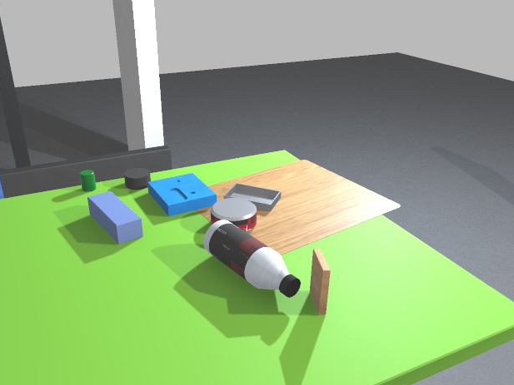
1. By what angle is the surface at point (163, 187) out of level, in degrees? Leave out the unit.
0
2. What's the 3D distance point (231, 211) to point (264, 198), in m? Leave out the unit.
0.139
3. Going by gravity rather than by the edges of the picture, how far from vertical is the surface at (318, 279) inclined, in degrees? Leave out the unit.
1
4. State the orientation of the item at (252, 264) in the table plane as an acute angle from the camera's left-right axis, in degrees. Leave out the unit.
50
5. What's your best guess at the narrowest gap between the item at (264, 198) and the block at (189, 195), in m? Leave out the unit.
0.017
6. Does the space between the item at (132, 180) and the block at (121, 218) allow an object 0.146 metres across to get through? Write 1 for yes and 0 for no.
0
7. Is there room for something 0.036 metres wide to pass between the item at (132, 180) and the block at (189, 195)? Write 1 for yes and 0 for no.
0
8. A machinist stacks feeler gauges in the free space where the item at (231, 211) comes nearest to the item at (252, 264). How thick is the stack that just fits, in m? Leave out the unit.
0.034
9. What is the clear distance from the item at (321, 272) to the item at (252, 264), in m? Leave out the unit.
0.020
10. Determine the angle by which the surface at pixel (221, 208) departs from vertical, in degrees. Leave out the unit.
90
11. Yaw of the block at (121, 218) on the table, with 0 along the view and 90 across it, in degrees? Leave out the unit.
39
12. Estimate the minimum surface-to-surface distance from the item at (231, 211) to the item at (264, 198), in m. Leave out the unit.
0.029
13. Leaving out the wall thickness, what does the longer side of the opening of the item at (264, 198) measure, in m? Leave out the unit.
0.095
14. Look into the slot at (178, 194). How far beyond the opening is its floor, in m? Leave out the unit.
0.004
